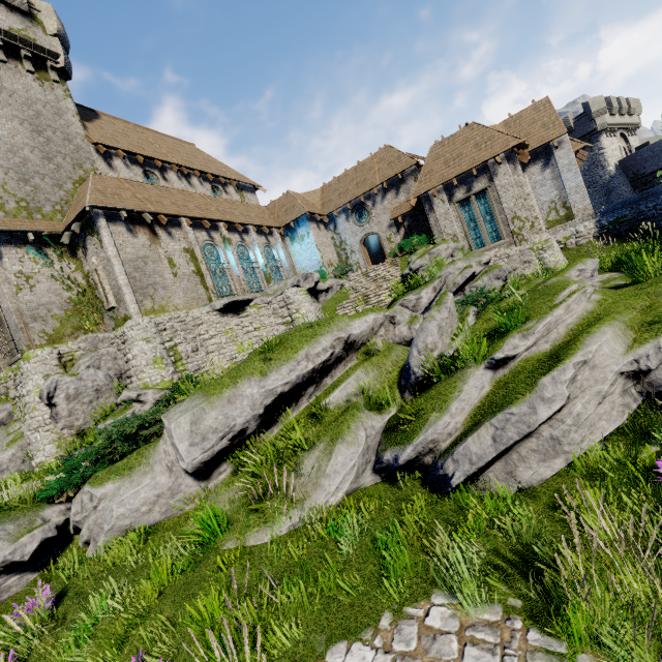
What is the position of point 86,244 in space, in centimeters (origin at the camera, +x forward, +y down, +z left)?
(1719, -448, 1270)

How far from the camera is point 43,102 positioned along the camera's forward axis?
18766mm

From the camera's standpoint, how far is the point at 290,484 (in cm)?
720

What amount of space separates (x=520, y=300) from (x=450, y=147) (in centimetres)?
1899

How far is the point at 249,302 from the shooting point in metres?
20.0

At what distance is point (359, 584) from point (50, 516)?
7.88 m

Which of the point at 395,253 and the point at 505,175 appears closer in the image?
the point at 505,175

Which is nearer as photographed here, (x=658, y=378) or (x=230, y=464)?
(x=658, y=378)

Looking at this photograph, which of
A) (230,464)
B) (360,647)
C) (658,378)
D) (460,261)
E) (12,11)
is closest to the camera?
(360,647)

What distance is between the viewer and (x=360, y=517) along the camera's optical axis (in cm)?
625

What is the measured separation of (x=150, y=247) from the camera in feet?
60.0

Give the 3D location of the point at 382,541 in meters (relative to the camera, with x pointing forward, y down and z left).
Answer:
(5.62, 3.58, -0.87)

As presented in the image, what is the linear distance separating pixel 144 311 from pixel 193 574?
14.2 m

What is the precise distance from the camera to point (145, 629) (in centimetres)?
505

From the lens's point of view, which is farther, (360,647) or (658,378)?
(658,378)

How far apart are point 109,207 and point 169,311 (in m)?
5.78

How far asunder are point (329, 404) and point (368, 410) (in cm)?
104

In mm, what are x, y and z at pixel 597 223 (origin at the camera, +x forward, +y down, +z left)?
(19359, -6262, -15578)

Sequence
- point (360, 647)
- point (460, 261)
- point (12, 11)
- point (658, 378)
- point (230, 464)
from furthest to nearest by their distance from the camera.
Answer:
point (12, 11) > point (460, 261) > point (230, 464) > point (658, 378) > point (360, 647)

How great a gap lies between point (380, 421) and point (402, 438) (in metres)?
1.22

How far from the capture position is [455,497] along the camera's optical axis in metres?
5.83

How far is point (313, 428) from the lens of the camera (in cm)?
834

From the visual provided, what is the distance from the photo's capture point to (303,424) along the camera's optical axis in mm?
8484
